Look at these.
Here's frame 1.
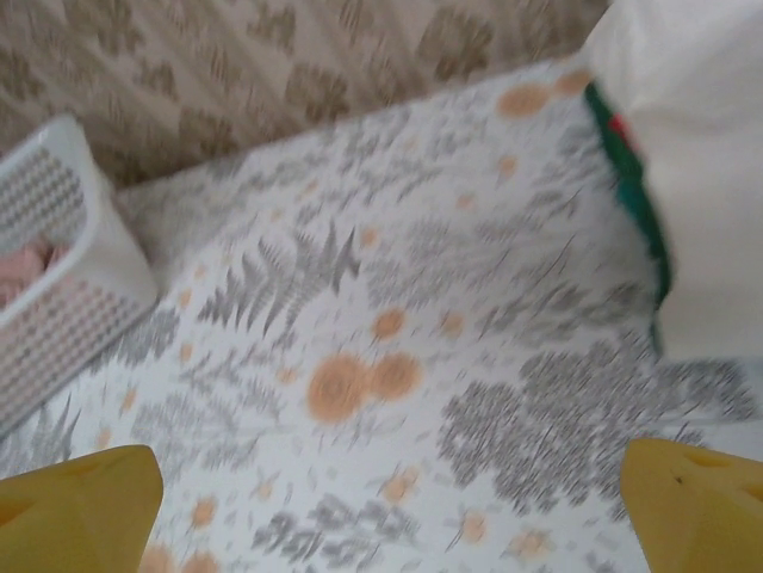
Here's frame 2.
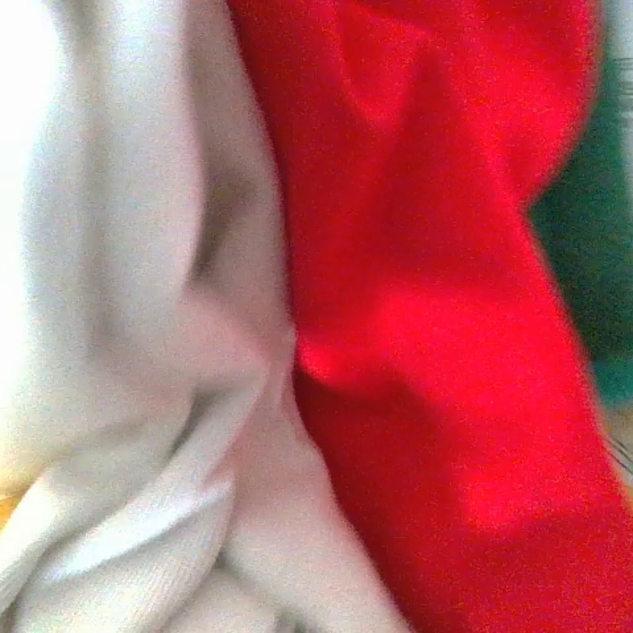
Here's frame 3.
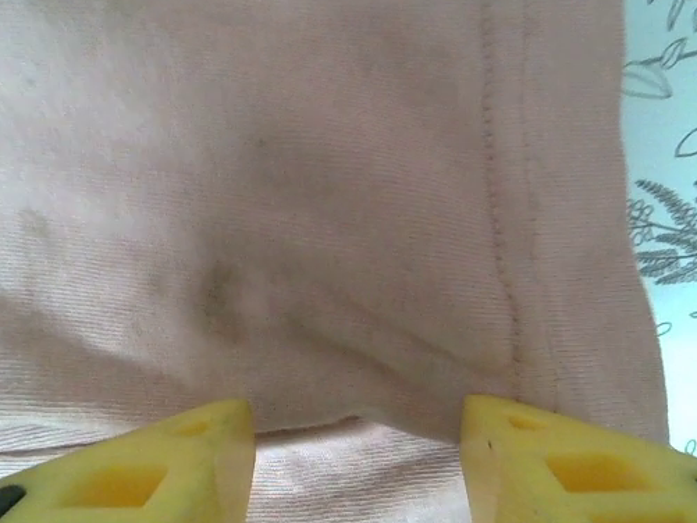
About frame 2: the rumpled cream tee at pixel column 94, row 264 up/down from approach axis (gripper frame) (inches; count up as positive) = 2
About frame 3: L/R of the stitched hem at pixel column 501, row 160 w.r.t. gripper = right
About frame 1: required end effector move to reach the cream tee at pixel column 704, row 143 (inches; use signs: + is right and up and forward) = (5, 2, 4)
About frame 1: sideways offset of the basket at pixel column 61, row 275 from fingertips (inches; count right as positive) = -9
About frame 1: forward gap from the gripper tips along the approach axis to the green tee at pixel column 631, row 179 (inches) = 8
